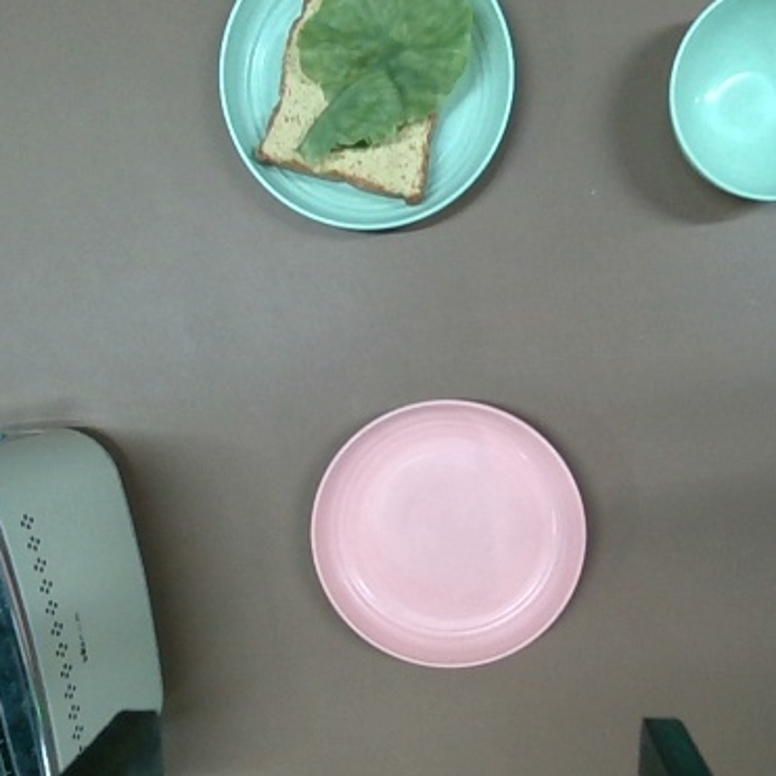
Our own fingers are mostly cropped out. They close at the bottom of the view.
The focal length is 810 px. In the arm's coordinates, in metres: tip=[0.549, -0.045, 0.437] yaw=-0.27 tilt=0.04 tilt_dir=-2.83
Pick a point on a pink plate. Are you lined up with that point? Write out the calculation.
Pink plate: pixel (450, 528)
Spot straight below the gripper: (461, 472)
Error right in the picture ≈ -0.009 m
Error up in the picture ≈ -0.042 m
Picture right, in the arm's axes = (cos(yaw), sin(yaw)) = (cos(-0.27), sin(-0.27)) = (0.964, -0.267)
Picture up, in the arm's axes = (-sin(yaw), cos(yaw)) = (0.267, 0.964)
Move = error right * picture right + error up * picture up = -0.009 * (0.964, -0.267) + (-0.042) * (0.267, 0.964) = (-0.020, -0.038) m
Target = tip + move = (0.549, -0.045) + (-0.020, -0.038) = (0.529, -0.083) m
Length of the move = sqrt((-0.020)^2 + (-0.038)^2) = 0.043 m
Lined up (within 0.02 m)? 0.043 >= 0.02, so no
